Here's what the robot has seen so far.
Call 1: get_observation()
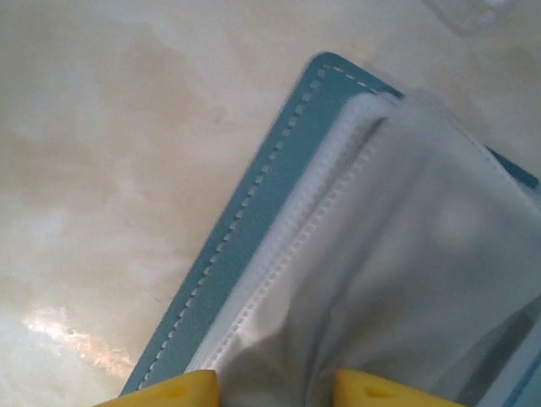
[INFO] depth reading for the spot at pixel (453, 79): 4.1 inches
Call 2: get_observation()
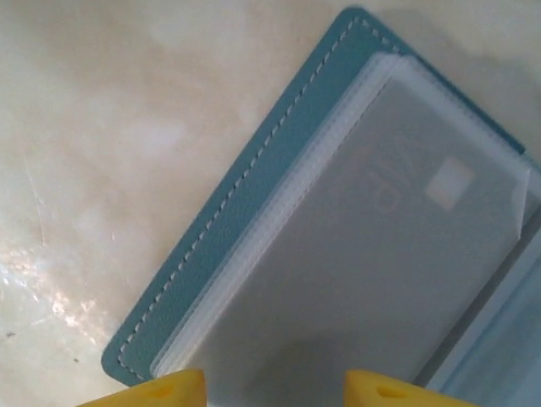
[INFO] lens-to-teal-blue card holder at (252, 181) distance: 4.0 inches
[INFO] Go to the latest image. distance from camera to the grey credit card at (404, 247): 4.0 inches
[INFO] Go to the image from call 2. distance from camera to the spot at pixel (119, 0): 3.9 inches
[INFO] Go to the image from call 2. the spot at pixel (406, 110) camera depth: 3.9 inches
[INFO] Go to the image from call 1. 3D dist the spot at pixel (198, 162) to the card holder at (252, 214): 0.7 inches
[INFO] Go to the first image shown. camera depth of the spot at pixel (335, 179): 3.4 inches
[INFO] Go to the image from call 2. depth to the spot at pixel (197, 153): 4.1 inches
